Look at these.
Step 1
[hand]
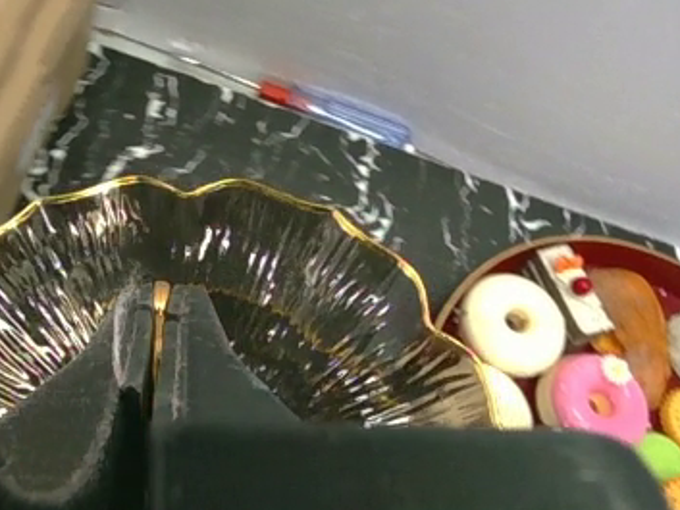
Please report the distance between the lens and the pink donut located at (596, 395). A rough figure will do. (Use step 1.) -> 0.58 m.
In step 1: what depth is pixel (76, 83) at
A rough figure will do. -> 0.56 m.
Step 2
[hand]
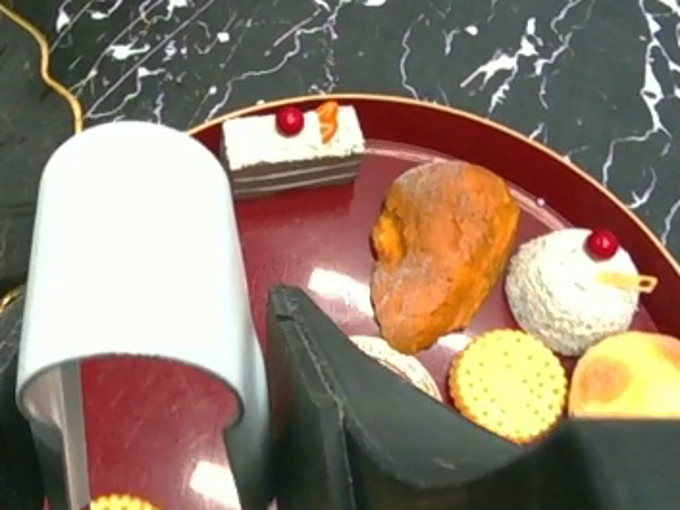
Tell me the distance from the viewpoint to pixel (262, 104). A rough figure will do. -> 0.40 m.
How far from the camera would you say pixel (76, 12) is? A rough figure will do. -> 0.45 m.
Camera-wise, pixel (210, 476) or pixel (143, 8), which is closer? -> Pixel (210, 476).
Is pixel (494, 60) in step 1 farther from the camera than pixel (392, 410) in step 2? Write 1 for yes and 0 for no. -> 1
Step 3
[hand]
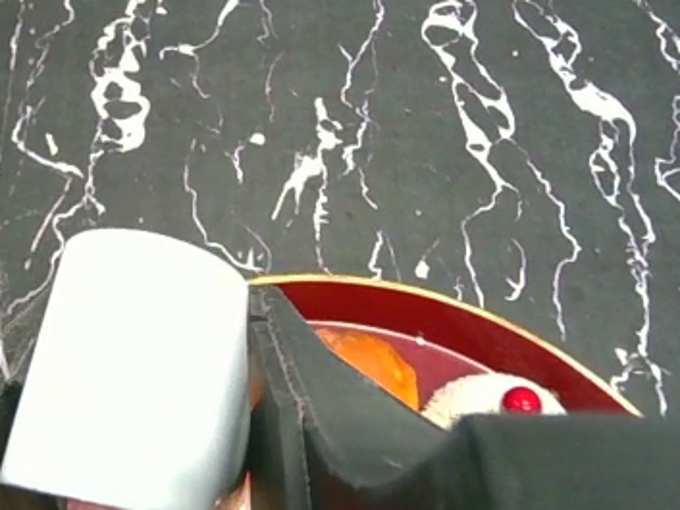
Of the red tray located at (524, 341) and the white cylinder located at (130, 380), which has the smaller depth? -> The white cylinder.
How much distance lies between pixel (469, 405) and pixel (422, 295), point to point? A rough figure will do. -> 0.04 m.
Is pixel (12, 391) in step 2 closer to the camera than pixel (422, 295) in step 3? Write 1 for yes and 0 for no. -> 1
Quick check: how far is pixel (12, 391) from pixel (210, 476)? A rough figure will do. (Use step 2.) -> 0.26 m.
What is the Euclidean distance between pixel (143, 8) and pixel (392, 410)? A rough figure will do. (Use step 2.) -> 0.41 m.
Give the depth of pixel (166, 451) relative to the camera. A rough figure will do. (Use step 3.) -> 0.10 m.
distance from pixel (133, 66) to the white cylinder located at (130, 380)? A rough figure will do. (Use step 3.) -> 0.30 m.
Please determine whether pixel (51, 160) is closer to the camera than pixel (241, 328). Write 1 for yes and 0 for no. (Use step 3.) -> 0
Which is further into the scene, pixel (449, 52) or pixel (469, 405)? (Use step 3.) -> Pixel (449, 52).
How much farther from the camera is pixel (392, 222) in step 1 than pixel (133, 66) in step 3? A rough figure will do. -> 0.24 m.
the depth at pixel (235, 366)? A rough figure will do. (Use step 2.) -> 0.11 m.
